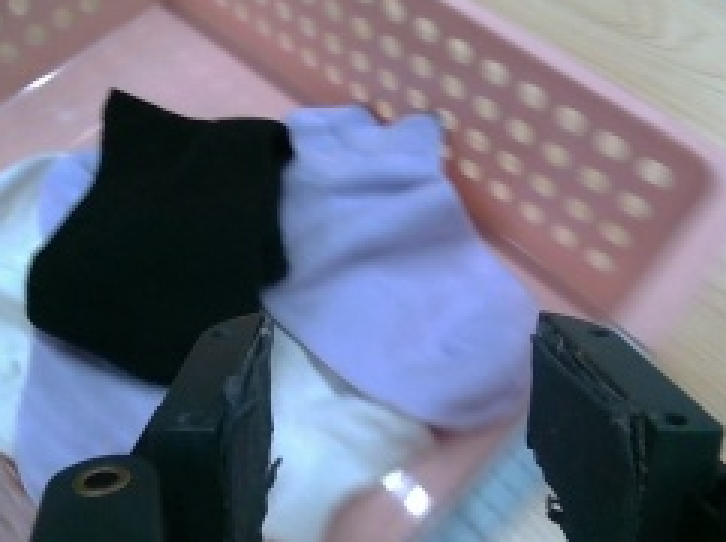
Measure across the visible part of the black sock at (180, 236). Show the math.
Actual span ≈ 8.0 cm
Edges: (88, 194), (276, 281)
Span in the image = √((276 − 88)² + (281 − 194)²) = 207 px
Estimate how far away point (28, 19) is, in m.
0.290
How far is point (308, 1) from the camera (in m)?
0.260
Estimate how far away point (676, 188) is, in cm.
19.1
